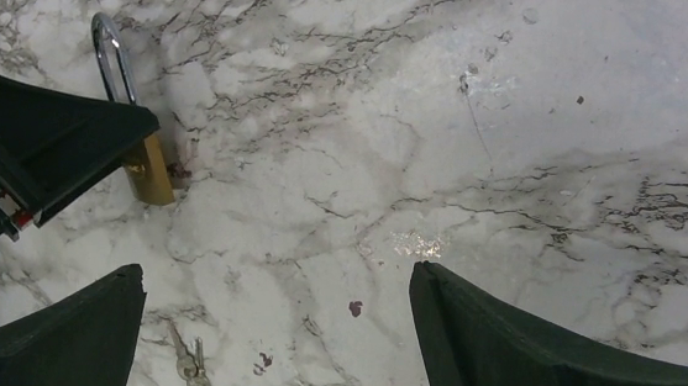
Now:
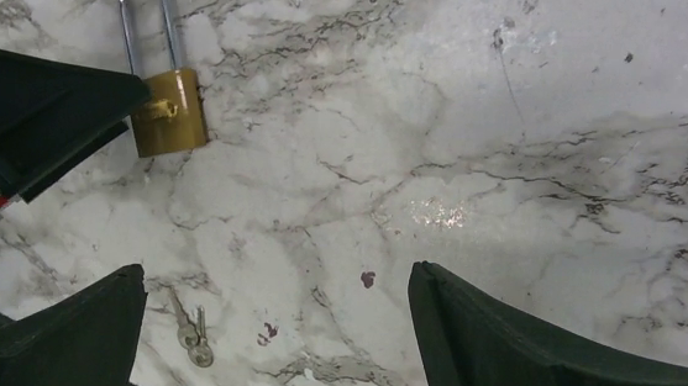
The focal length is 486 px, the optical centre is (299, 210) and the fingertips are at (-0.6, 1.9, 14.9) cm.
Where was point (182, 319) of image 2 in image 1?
[181, 350]
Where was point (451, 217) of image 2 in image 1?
[430, 248]
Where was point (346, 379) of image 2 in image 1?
out of view
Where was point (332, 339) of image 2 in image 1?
[324, 367]
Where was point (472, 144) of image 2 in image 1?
[446, 180]
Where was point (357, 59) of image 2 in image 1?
[338, 103]
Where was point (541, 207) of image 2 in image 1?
[511, 237]
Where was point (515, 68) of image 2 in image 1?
[481, 110]
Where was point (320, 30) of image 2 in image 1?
[304, 76]
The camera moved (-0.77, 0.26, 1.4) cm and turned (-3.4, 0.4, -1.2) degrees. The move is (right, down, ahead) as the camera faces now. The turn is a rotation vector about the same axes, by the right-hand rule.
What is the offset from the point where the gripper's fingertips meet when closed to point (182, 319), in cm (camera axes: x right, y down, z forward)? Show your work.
In image 1: (181, 350)
Lens distortion: small
With the camera's turn undone = (181, 350) rotated by (3.4, -0.4, 1.2) degrees = (177, 317)
Shift in x = 177 − 182 = -5 px, too small to triangulate
Depth ≈ 33.8 cm
Right of the camera = (x − centre x) × depth ÷ focal length = (182 − 299) × 33.8 ÷ 486 = -8.1 cm
Down from the camera = (y − centre y) × depth ÷ focal length = (319 − 210) × 33.8 ÷ 486 = 7.6 cm
Offset = (right, down, depth) − fingertips = (-8.1, 7.6, 33.8) − (-0.6, 1.9, 14.9) = (-7.5, 5.7, 18.9) cm
Between the fingers? no
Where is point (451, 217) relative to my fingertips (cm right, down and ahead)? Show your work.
In image 1: (430, 248)
Lens distortion: small
With the camera's turn undone = (430, 248) rotated by (3.4, -0.4, 1.2) degrees = (425, 222)
Shift in x = 425 − 451 = -26 px
Pixels from centre = 425 − 299 = 126 px
Depth = (focal length × move right − pixels from centre × move ahead) ÷ shift = (486 × (-0.77) − 126 × 1.4) ÷ (-26) = (-374.22 − 176.4) ÷ (-26) = -550.62 ÷ (-26) = 21.2 cm
Right of the camera = (x − centre x) × depth ÷ focal length = (451 − 299) × 21.2 ÷ 486 = 6.6 cm
Down from the camera = (y − centre y) × depth ÷ focal length = (217 − 210) × 21.2 ÷ 486 = 0.3 cm
Offset = (right, down, depth) − fingertips = (6.6, 0.3, 21.2) − (-0.6, 1.9, 14.9) = (7.2, -1.6, 6.3) cm
Between the fingers? no
